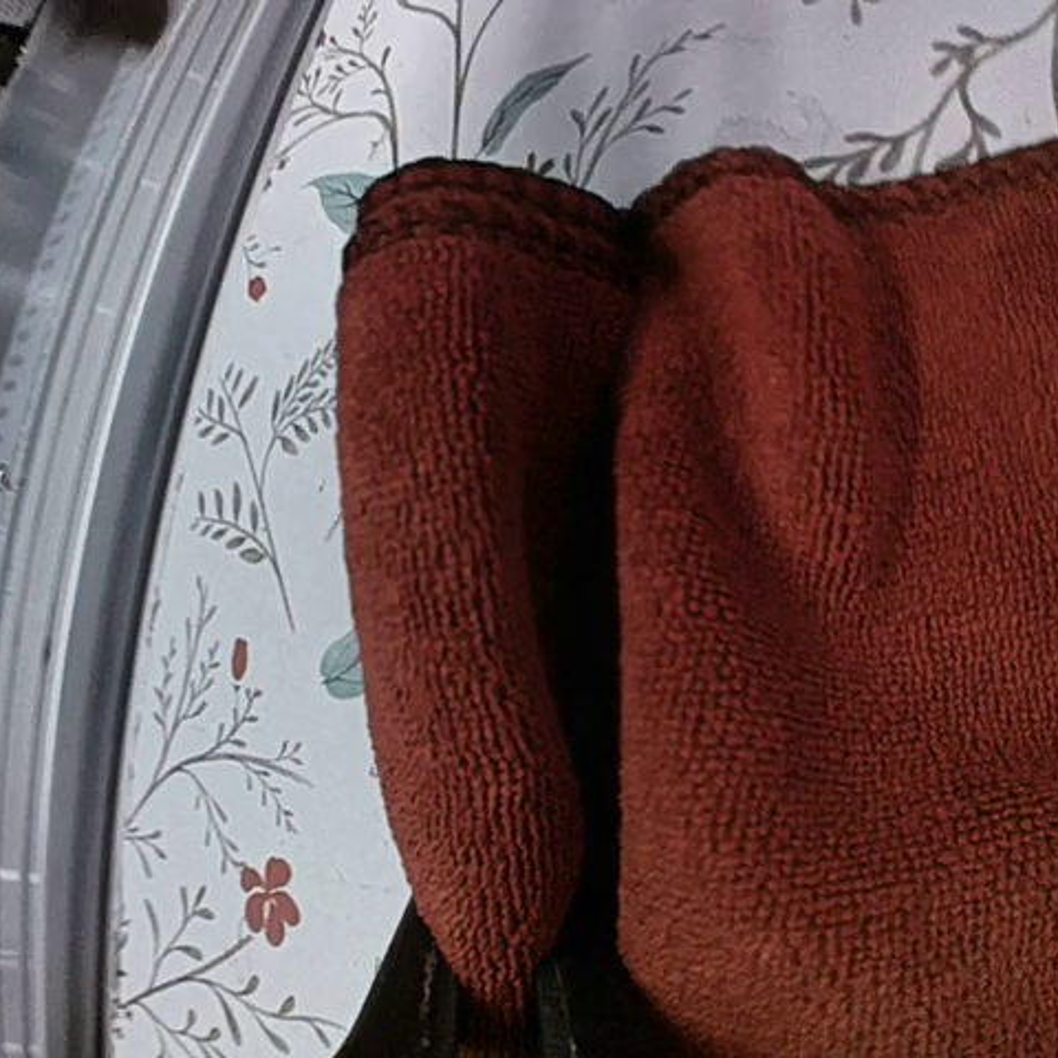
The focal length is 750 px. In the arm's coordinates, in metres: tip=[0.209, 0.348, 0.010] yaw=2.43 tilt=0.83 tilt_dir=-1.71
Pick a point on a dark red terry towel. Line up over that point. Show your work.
Dark red terry towel: at (895, 408)
Where the gripper would land: (500, 907)
Error right in the image ~ 0.055 m
Error up in the image ~ 0.058 m
Image right, in the arm's axes = (cos(yaw), sin(yaw)) = (cos(2.43), sin(2.43)) = (-0.757, 0.653)
Image up, in the arm's axes = (-sin(yaw), cos(yaw)) = (-0.653, -0.757)
Move = error right * image right + error up * image up = 0.055 * (-0.757, 0.653) + 0.058 * (-0.653, -0.757) = (-0.080, -0.008) m
Goal = tip + move = (0.209, 0.348) + (-0.080, -0.008) = (0.129, 0.340) m
Length of the move = sqrt((-0.080)**2 + (-0.008)**2) = 0.080 m
Lined up before moving (within 0.02 m)? 0.080 >= 0.02, so no
